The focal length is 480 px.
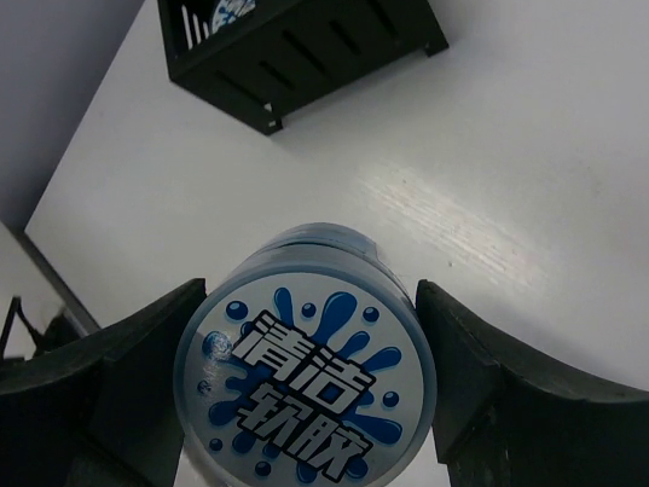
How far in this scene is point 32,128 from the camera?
610 millimetres

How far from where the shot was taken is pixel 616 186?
0.32 m

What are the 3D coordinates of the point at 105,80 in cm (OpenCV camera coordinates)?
(-27.9, -20.8, 59.7)

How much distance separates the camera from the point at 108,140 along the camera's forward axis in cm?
57.9

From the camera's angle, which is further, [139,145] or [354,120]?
[139,145]

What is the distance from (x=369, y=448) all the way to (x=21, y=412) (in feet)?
0.25

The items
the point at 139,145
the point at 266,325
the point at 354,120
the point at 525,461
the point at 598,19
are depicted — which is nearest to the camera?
the point at 525,461

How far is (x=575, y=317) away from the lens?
1.054 feet

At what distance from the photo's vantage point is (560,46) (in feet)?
1.14

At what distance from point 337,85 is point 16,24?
1.329 ft

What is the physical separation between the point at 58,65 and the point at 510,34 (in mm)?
536

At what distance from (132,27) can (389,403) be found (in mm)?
623

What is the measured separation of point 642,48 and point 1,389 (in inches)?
15.82

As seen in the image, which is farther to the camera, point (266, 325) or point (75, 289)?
point (75, 289)

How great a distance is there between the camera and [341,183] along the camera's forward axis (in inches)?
16.50

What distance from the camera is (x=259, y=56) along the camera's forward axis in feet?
1.13

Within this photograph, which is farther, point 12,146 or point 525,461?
point 12,146

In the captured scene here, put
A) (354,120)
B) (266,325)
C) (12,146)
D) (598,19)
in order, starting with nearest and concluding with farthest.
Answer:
(266,325) → (598,19) → (354,120) → (12,146)

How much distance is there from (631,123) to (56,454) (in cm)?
37.2

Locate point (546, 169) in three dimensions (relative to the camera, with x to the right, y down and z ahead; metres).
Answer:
(0.162, -0.054, 0.341)

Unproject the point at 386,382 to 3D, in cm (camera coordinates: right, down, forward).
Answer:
(1.4, 3.1, 10.8)

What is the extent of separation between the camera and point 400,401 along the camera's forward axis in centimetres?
10.9

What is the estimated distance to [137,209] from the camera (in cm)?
53.8
